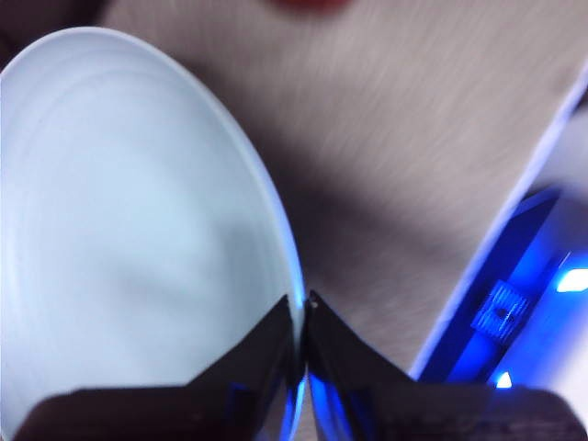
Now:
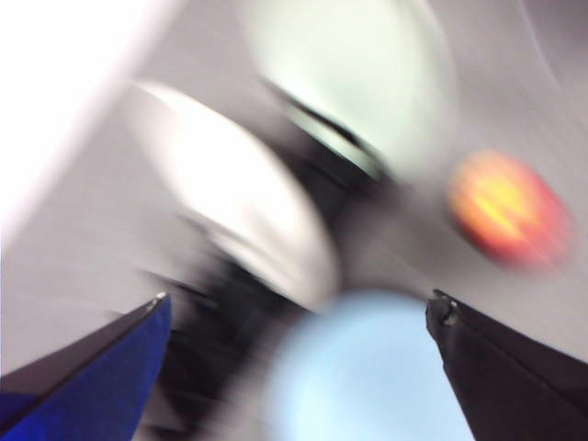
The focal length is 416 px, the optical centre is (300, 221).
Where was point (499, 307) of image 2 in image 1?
[312, 88]
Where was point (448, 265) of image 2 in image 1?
[237, 41]
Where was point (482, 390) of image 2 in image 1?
on the gripper
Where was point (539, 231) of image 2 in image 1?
out of view
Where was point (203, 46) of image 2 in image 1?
out of view
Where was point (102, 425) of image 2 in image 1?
on the gripper
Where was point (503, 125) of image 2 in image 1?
out of view
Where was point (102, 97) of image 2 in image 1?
out of view
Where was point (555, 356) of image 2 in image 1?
on the gripper
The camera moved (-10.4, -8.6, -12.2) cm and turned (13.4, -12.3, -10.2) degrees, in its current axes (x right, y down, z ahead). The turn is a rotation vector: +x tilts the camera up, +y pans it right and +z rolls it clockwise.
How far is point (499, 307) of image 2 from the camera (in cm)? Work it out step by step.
Same point in image 1: (312, 88)
Lens distortion: small
Corrected for the turn = (312, 88) rotated by (-13.4, 12.3, 10.2) degrees = (416, 199)
Disparity in y = 199 - 307 = -108 px
Pixels from centre = 199 - 221 = -22 px
Depth = (focal length * move down - pixels from centre * move ahead) / disparity = (416 * (-8.6) - (-22) * (-12.2)) / (-108) = (-3577.6 - 268.4) / (-108) = -3846 / (-108) = 35.6 cm
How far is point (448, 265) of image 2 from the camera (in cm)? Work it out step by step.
Same point in image 1: (237, 41)
Lens distortion: small
Corrected for the turn = (237, 41) rotated by (-13.4, 12.3, 10.2) degrees = (350, 148)
Disparity in y = 148 - 265 = -117 px
Pixels from centre = 148 - 221 = -73 px
Depth = (focal length * move down - pixels from centre * move ahead) / disparity = (416 * (-8.6) - (-73) * (-12.2)) / (-117) = (-3577.6 - 890.6) / (-117) = -4468.2 / (-117) = 38.2 cm
